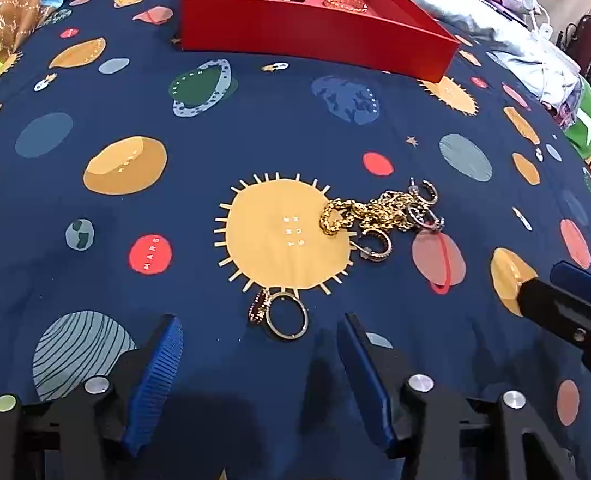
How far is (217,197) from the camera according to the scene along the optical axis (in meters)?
0.16

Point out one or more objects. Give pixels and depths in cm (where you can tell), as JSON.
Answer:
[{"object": "gold bracelet", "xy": [344, 2]}, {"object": "red tray", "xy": [312, 40], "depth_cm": 23.2}, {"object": "gold ring", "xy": [285, 315]}, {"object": "tangled gold chain", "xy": [367, 215]}]

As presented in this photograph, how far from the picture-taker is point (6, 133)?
0.490ft

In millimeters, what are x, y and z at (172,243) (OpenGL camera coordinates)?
(-54, -2, -140)

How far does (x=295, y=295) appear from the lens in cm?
14.2

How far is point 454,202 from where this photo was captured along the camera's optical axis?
0.20m

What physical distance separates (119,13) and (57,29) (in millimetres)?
71

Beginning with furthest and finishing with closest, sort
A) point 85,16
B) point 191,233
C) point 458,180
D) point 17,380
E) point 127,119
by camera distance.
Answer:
point 85,16 → point 458,180 → point 127,119 → point 191,233 → point 17,380

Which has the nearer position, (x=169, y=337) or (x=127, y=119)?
(x=169, y=337)

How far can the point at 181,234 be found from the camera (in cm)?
14.4

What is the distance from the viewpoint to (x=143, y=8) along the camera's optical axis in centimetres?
26.6

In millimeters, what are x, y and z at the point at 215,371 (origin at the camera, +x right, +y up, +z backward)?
(-29, -50, -117)

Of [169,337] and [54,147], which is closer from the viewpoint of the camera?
[169,337]

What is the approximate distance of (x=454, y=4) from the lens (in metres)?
0.46

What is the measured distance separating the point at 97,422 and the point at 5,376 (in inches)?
3.10

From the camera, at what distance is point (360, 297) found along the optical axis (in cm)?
14.8

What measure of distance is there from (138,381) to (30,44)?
0.35 metres

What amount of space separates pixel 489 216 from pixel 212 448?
0.21m
